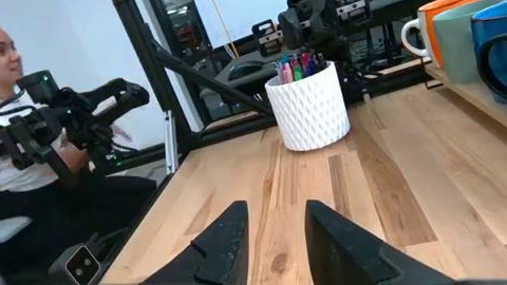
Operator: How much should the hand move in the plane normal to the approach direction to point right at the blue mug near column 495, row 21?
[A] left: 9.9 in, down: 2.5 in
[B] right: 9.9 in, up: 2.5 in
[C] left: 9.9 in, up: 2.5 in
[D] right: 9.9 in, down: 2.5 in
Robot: B
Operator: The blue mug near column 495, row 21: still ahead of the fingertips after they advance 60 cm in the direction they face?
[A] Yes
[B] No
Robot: B
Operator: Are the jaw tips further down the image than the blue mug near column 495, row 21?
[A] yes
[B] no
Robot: A
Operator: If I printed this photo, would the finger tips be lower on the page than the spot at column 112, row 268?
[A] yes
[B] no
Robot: B
